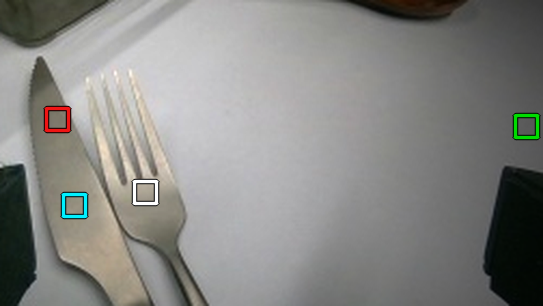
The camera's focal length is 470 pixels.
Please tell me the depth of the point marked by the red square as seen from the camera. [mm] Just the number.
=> 173
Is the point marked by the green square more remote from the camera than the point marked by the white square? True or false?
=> True
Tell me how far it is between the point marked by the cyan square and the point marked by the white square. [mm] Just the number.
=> 25
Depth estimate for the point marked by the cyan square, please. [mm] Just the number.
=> 152
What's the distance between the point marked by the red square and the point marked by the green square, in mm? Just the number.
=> 210
